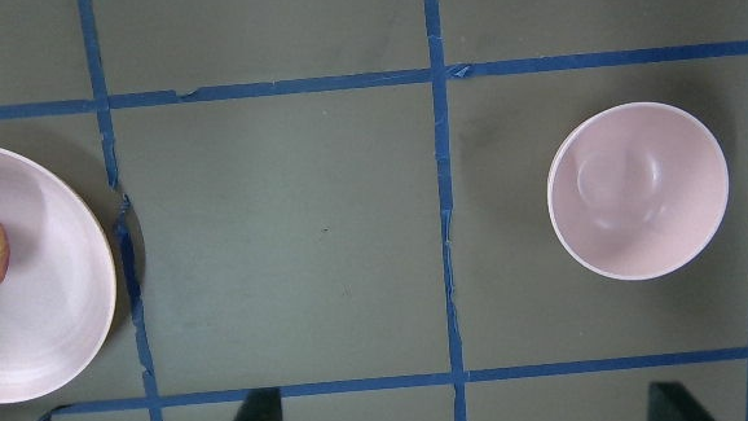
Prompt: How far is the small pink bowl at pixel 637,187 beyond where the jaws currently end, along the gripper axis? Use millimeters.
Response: 282 millimeters

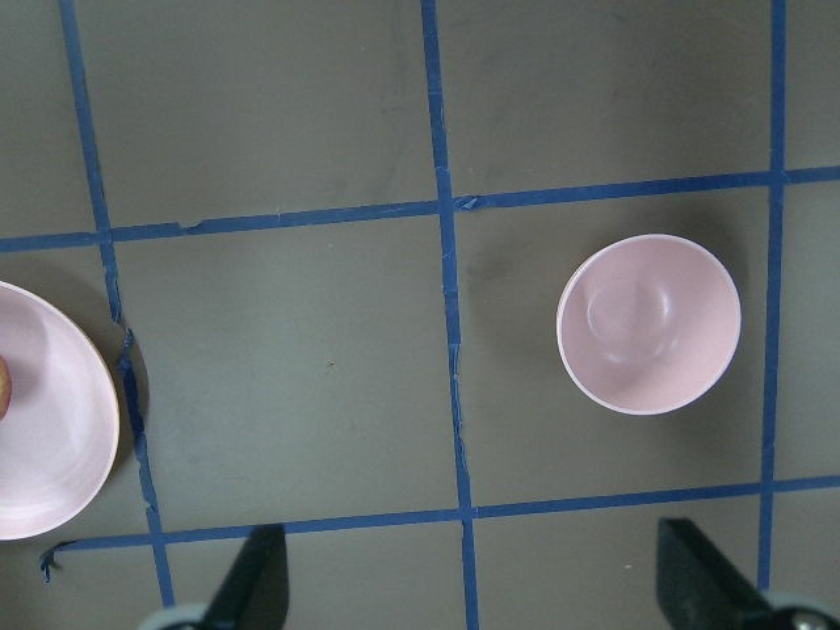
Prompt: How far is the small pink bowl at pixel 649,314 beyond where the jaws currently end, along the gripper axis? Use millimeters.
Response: 281 millimeters

